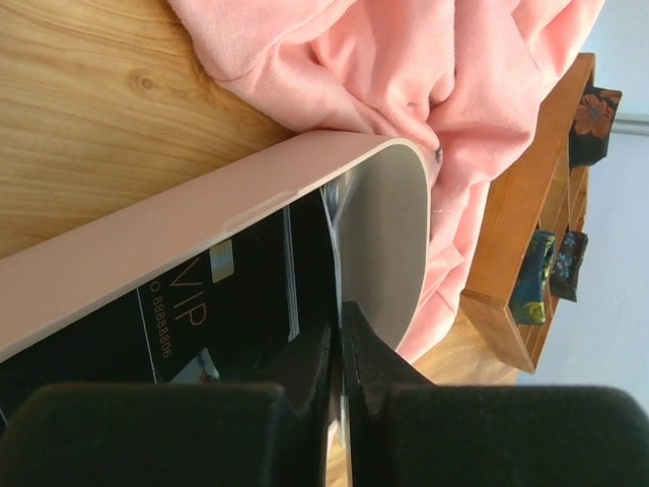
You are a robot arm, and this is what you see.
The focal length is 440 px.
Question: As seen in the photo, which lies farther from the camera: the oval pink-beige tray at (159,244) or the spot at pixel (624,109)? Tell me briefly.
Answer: Probably the spot at pixel (624,109).

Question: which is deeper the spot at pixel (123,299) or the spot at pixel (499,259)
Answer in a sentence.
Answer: The farther one is the spot at pixel (499,259).

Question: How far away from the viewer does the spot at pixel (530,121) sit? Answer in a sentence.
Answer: It's about 20.5 cm away.

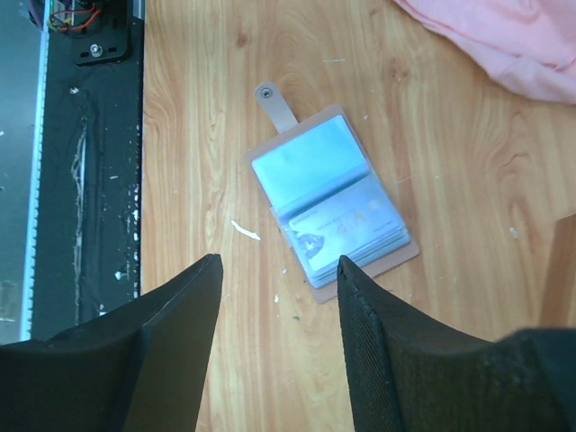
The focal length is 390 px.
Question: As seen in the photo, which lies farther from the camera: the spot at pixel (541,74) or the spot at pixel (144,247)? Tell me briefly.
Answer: Probably the spot at pixel (144,247).

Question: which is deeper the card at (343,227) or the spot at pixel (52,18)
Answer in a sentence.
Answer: The farther one is the spot at pixel (52,18).

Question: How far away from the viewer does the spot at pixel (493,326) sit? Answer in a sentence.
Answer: It's about 32.3 cm away.

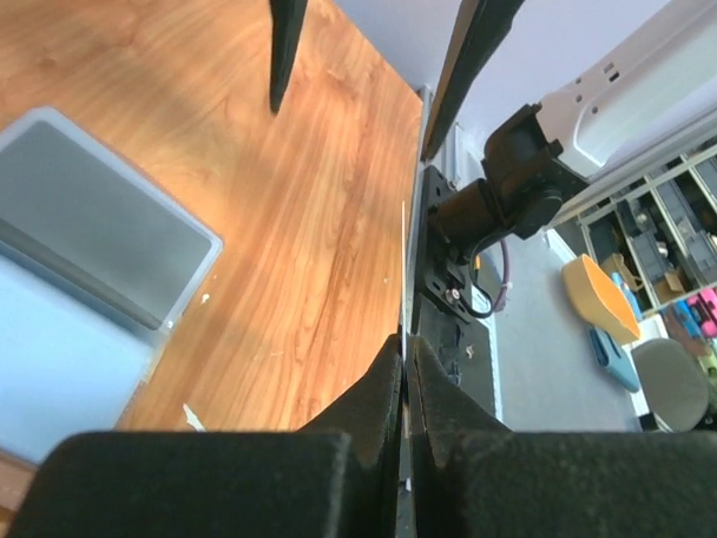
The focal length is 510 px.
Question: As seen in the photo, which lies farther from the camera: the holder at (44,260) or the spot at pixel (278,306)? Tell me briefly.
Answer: Probably the spot at pixel (278,306).

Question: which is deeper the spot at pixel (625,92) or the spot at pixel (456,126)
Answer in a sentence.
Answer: The farther one is the spot at pixel (456,126).

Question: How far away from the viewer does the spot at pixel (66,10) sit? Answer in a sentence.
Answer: It's about 29.9 cm away.

